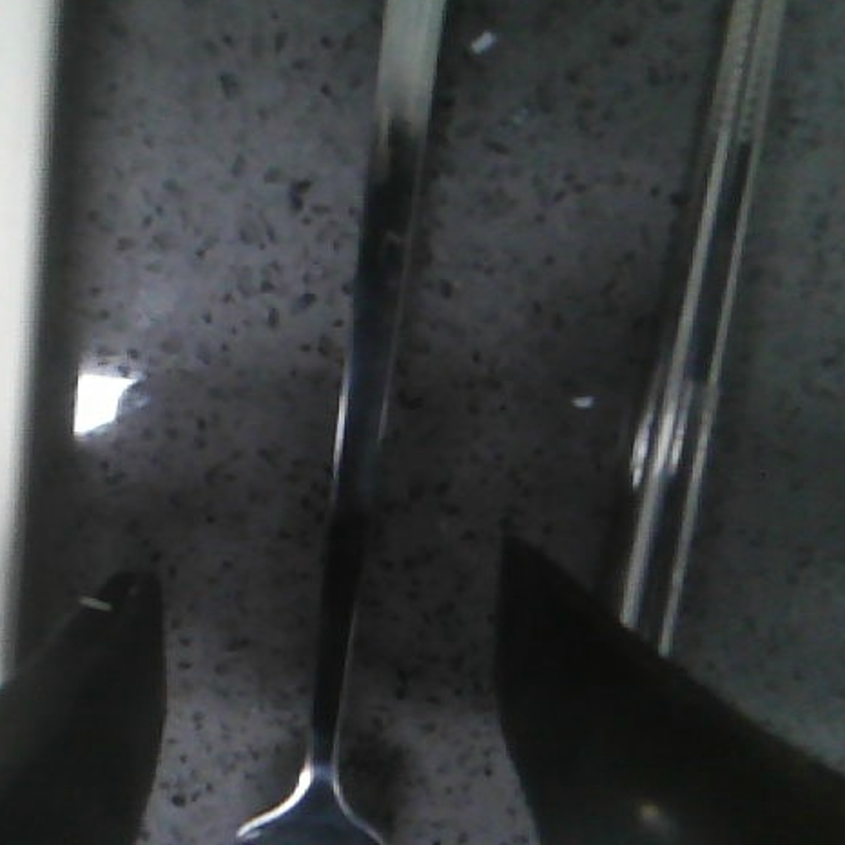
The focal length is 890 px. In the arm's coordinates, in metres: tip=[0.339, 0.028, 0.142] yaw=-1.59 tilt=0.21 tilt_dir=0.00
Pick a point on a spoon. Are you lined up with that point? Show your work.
Spoon: at (314, 816)
Going straight down, the gripper lands at: (340, 568)
Error right in the picture ≈ -0.005 m
Error up in the picture ≈ -0.042 m
Picture right, in the arm's axes = (cos(yaw), sin(yaw)) = (cos(-1.59), sin(-1.59)) = (-0.019, -1.000)
Picture up, in the arm's axes = (-sin(yaw), cos(yaw)) = (1.000, -0.019)
Move = error right × picture right + error up × picture up = -0.005 × (-0.019, -1.000) + (-0.042) × (1.000, -0.019) = (-0.042, 0.006) m
Target = tip + move = (0.339, 0.028) + (-0.042, 0.006) = (0.297, 0.034) m
Distance to move = √((-0.042)² + 0.006²) = 0.042 m
Lined up (within 0.02 m)? 0.042 ≥ 0.02, so no
